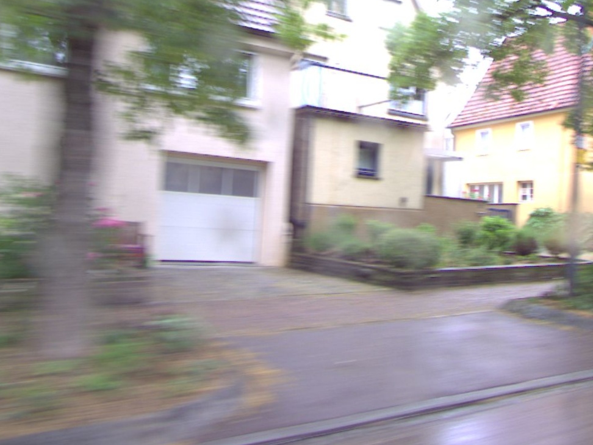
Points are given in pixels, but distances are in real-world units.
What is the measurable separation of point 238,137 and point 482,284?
651 centimetres

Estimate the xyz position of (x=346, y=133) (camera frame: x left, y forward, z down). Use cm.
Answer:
(-121, 1462, -208)

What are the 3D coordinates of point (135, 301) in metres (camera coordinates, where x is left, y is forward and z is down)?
(2.16, 8.09, 1.01)

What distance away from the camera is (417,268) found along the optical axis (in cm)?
1070

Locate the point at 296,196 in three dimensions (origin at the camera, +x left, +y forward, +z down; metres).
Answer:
(-0.01, 14.22, -0.59)

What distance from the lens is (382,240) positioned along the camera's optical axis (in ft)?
36.7

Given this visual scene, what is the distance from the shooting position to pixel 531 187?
87.1 ft

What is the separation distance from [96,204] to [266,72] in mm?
9200

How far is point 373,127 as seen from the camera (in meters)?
15.0

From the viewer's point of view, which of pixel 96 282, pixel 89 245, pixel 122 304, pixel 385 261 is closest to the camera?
pixel 89 245

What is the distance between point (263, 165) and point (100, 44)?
8958mm

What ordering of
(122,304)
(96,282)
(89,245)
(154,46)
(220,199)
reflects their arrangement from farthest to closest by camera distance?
1. (220,199)
2. (122,304)
3. (96,282)
4. (89,245)
5. (154,46)

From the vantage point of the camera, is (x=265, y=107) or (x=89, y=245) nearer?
(x=89, y=245)

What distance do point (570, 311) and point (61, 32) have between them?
22.6ft

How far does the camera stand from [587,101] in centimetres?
1038

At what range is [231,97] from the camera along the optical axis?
19.5 feet

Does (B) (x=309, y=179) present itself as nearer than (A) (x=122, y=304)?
No

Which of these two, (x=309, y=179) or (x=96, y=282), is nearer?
(x=96, y=282)

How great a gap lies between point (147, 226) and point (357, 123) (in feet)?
18.8

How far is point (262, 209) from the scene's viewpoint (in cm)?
1381

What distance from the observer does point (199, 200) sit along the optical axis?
1319 cm

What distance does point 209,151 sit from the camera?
13.0m

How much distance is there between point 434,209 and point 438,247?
4785 mm
